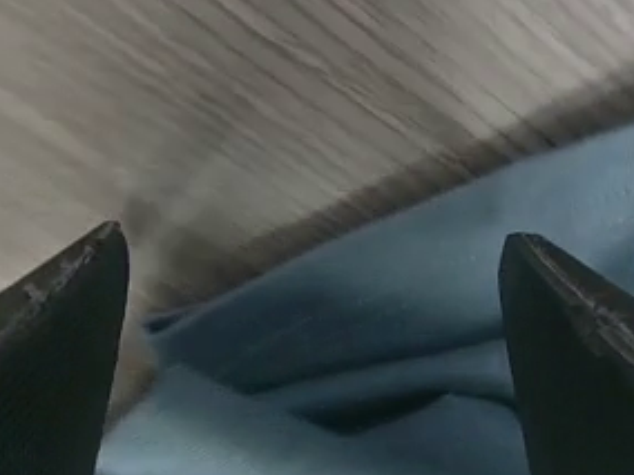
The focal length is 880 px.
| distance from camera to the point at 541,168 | 0.159 metres |
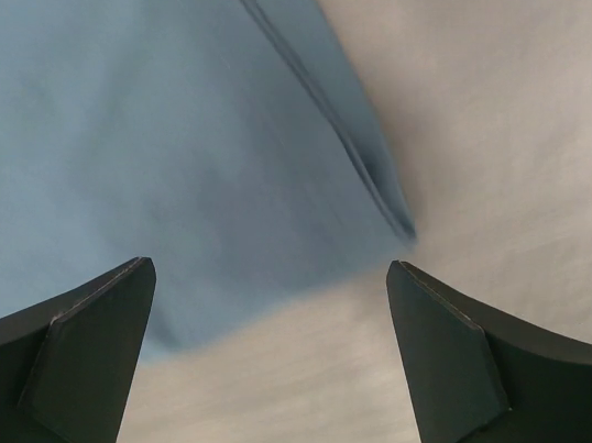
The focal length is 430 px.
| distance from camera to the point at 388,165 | 0.189 metres |
